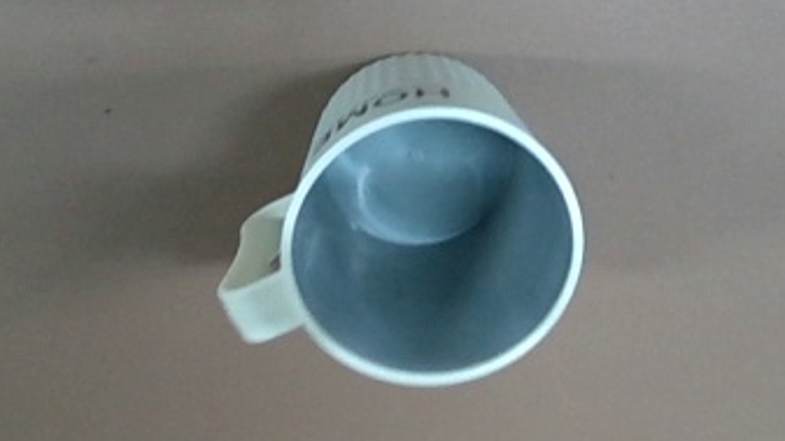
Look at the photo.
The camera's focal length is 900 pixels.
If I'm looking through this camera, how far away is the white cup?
approx. 35.2 centimeters
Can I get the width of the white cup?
approx. 8.3 centimeters
